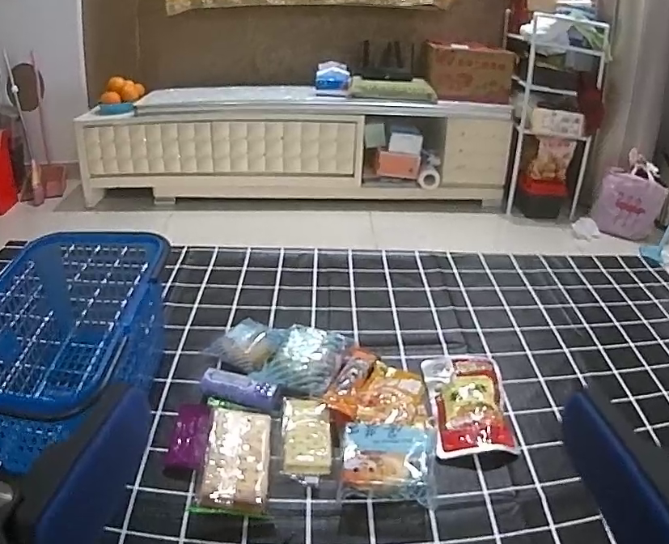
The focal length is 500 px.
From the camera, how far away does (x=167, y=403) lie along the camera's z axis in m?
0.478

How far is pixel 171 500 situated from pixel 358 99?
1.634 m

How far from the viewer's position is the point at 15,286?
45.3cm

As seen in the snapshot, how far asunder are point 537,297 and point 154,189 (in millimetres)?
1637

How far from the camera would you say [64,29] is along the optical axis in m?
1.822

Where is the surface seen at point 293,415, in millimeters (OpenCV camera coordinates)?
(-39, 135, 451)

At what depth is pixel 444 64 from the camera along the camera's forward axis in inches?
68.71

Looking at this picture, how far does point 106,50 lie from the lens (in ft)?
6.314

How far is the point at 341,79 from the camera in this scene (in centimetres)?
176.8

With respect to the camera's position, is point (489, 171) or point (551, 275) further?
point (489, 171)

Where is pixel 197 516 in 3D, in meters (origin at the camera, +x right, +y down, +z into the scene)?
(-0.115, 0.204, 0.367)

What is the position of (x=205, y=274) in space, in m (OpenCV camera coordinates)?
(-0.184, 0.005, 0.689)

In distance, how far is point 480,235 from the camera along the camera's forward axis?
1763mm

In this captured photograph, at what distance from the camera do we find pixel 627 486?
0.078 m

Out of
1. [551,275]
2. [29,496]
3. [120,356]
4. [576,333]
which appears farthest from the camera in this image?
[551,275]

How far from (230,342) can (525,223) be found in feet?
5.324

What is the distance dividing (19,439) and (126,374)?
0.114 m

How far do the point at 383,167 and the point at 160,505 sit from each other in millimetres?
1664

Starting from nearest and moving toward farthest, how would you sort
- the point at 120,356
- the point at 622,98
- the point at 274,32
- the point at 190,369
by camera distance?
the point at 120,356
the point at 190,369
the point at 622,98
the point at 274,32

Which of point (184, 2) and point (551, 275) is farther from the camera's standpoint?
point (184, 2)

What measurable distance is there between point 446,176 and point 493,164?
199 millimetres

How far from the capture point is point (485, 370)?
0.516 m

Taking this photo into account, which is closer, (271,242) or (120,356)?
(120,356)
